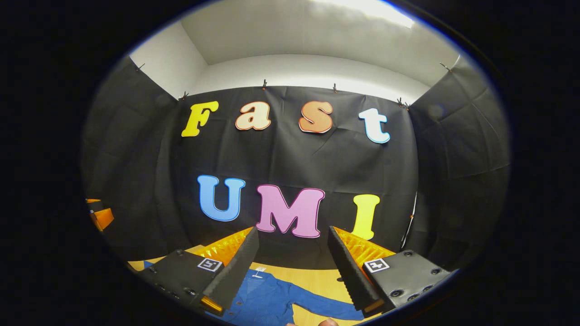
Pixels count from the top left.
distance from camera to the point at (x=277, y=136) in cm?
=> 76.1 cm.
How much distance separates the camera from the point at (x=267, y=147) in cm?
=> 76.7 cm.
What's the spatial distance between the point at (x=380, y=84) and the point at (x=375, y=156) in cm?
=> 88.8 cm.
